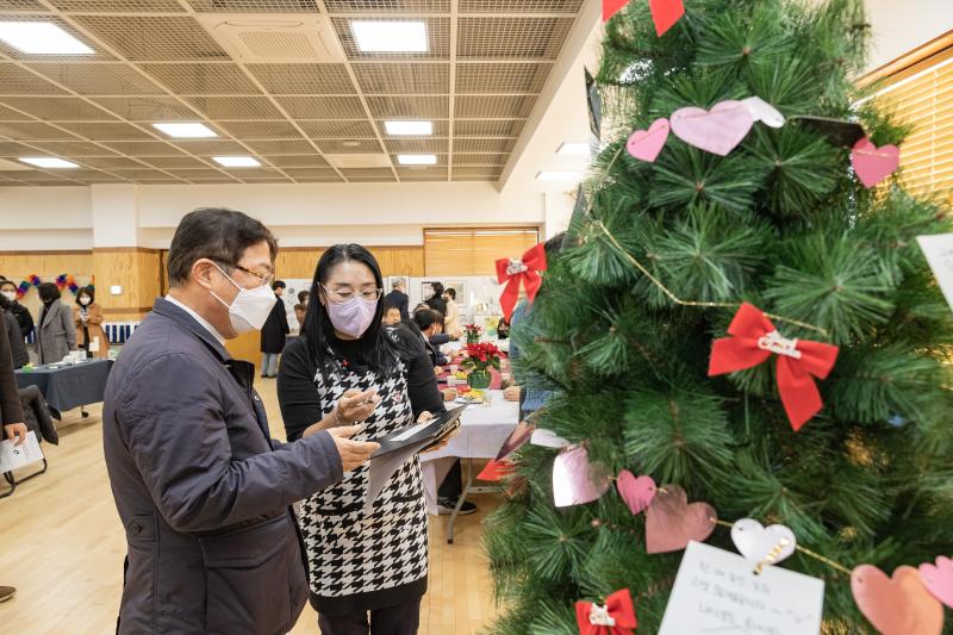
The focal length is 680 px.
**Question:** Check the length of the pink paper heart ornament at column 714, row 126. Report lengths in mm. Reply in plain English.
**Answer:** The overall length of the pink paper heart ornament at column 714, row 126 works out to 78 millimeters.

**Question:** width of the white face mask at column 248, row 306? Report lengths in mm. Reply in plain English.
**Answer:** The span of the white face mask at column 248, row 306 from edge to edge is 132 millimeters.

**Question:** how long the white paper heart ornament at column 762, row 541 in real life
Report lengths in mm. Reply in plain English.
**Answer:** In real life, the white paper heart ornament at column 762, row 541 is about 58 millimeters long.

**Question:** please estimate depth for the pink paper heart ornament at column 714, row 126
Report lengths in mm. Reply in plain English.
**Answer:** The pink paper heart ornament at column 714, row 126 appears at a camera distance of 656 millimeters.

